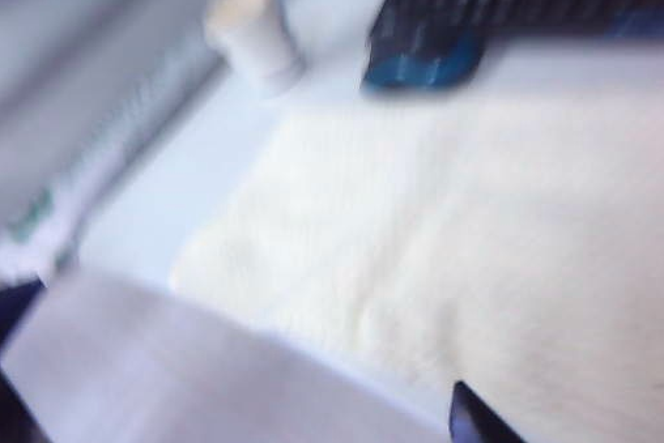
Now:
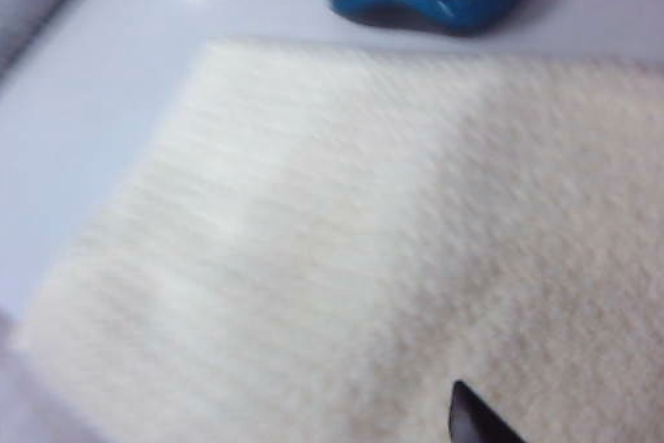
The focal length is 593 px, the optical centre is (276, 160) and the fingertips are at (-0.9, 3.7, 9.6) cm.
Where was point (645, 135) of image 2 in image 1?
[534, 130]
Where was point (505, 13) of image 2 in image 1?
[464, 76]
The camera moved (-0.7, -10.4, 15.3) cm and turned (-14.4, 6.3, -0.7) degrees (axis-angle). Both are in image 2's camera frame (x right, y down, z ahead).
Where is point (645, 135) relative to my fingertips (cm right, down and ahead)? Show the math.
In image 1: (534, 130)
Lens distortion: small
Corrected for the turn = (534, 130) rotated by (14.4, -6.3, 0.7) degrees = (470, -17)
Parallax in x = 470 - 645 = -175 px
Pixels from centre = 470 - 276 = 194 px
Depth = (focal length × move right - pixels from centre × move ahead) / parallax = (593 × (-0.7) - 194 × 15.3) / (-175) = (-415.1 - 2968.2) / (-175) = -3383.3 / (-175) = 19.3 cm
Right of the camera = (x - centre x) × depth / focal length = (645 - 276) × 19.3 / 593 = 12.0 cm
Down from the camera = (y - centre y) × depth / focal length = (135 - 160) × 19.3 / 593 = -0.8 cm
From the fingertips = (right, down, depth) - fingertips = (12.0, -0.8, 19.3) - (-0.9, 3.7, 9.6) = (12.9, -4.5, 9.7) cm
Between the fingers? no
